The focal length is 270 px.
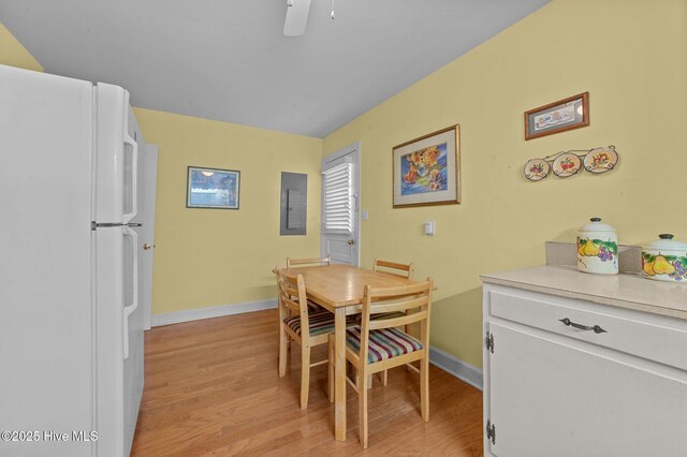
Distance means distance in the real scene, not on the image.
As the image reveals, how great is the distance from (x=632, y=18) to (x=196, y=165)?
12.1 ft

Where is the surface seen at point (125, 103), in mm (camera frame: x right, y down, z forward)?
(-864, -494, 1067)

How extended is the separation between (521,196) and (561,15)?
101cm

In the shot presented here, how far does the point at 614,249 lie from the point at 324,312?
1.66 m

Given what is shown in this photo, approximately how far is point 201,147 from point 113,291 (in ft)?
8.79

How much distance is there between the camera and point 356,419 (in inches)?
63.1

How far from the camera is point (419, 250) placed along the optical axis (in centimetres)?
237

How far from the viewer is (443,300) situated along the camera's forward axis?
2.15 m

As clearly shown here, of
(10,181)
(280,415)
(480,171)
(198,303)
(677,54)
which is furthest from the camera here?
(198,303)

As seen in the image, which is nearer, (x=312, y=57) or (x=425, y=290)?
(x=425, y=290)

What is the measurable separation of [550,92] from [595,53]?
231 millimetres

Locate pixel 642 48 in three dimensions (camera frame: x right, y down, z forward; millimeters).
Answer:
(1387, -834, 1253)

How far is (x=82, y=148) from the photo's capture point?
3.27 ft

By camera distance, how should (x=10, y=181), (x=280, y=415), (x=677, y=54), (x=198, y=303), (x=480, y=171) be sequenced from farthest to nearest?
(x=198, y=303)
(x=480, y=171)
(x=280, y=415)
(x=677, y=54)
(x=10, y=181)

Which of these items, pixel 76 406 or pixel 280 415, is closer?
pixel 76 406

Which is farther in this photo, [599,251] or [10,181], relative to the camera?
[599,251]

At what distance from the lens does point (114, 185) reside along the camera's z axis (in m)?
1.02

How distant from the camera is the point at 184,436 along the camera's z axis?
4.79ft

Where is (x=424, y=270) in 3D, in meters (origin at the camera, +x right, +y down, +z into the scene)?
(0.70, 0.36, 2.32)

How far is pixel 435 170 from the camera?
7.32ft

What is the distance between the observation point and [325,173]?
3857mm

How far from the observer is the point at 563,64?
1503 millimetres

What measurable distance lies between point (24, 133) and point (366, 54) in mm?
1940
